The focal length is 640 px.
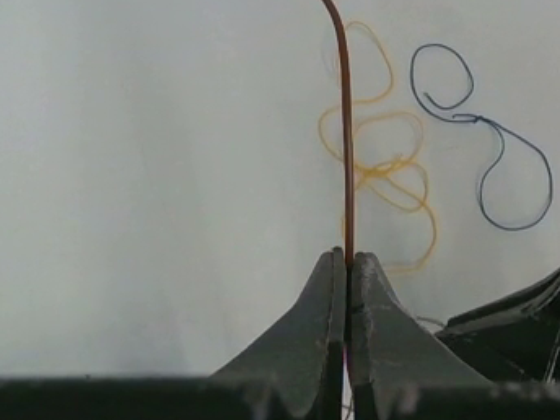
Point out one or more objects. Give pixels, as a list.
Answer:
- blue cable (500, 127)

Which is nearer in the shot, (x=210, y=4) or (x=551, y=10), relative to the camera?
(x=210, y=4)

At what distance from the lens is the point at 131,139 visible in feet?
1.93

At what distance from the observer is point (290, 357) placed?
0.09 m

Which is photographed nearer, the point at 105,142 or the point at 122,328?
the point at 122,328

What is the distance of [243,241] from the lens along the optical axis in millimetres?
572

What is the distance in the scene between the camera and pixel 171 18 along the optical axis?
62.9cm

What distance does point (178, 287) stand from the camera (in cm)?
55.5

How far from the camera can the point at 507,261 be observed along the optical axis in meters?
0.59

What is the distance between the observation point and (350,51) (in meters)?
0.64

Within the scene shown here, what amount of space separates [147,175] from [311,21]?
9.03 inches

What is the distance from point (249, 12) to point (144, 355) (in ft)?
1.13

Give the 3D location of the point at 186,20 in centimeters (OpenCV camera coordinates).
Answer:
(-9.0, -18.6, 63.0)

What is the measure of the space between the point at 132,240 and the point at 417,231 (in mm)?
256

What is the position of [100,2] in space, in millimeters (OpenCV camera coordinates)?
(-171, -200, 626)

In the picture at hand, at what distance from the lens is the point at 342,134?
0.61 m

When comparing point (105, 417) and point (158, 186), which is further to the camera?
point (158, 186)

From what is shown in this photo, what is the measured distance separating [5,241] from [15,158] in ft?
0.24
